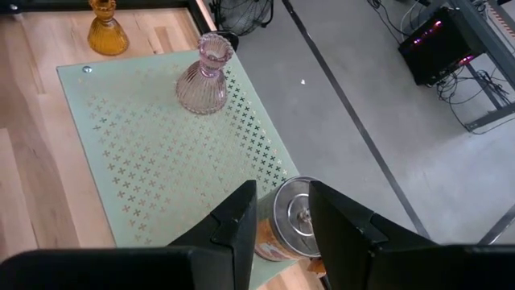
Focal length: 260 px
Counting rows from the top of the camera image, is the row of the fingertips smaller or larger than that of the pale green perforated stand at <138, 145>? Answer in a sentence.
The row number is larger for the fingertips.
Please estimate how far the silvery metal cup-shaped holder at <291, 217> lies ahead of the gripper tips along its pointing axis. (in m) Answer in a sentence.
Along where the gripper points, the separation between its tips and the silvery metal cup-shaped holder at <291, 217> is 0.104 metres.
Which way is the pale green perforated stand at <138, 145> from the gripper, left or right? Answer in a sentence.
To grasp the pale green perforated stand at <138, 145>, the jaws have to slide left.
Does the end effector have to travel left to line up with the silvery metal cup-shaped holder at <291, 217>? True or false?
False.
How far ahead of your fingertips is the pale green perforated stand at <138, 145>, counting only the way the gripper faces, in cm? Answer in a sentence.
Only counting the approach direction, the pale green perforated stand at <138, 145> is forward of the fingertip plane by 18.1 centimetres.
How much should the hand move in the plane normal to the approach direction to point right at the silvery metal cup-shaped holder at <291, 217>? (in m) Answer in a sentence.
The in-plane displacement from the gripper axis to the silvery metal cup-shaped holder at <291, 217> amounts to 0.016 metres to the right and 0.090 metres down.
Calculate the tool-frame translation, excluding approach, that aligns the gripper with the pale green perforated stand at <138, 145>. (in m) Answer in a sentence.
The sideways and vertical offset from the gripper's axis to the pale green perforated stand at <138, 145> is 0.153 metres to the left and 0.048 metres down.
